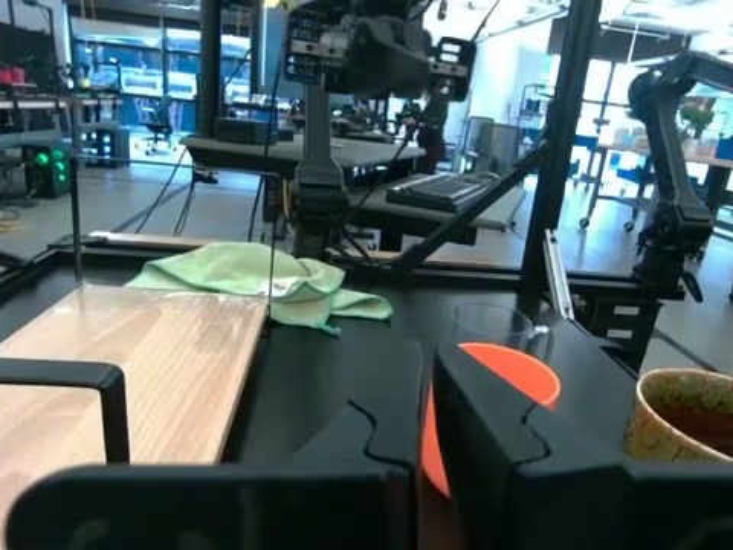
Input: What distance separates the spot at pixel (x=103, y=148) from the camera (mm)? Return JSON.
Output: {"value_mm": 4500}
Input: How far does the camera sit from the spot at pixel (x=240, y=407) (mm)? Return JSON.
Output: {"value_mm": 417}
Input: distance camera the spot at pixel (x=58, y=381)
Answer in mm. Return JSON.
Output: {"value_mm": 127}
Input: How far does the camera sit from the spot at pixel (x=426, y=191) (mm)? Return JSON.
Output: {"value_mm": 1035}
